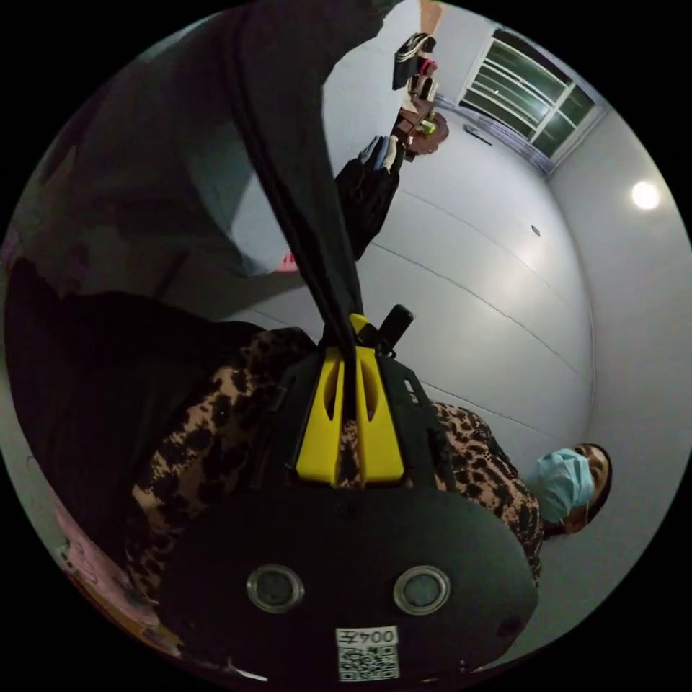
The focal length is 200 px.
If I'm looking through this camera, how far away is pixel (424,509)? Tell me briefly.
Answer: Approximately 0.044m.
How far does pixel (411,518) lie from the point of view of this shot? Answer in a sentence.
Answer: It's roughly 0.042m from the lens.
dist pixel (358,502) to pixel (424,509)? Tell me briefly.
Answer: Close to 0.019m.
quick q: pixel (358,502) under 0.035m from the cam?
Answer: No
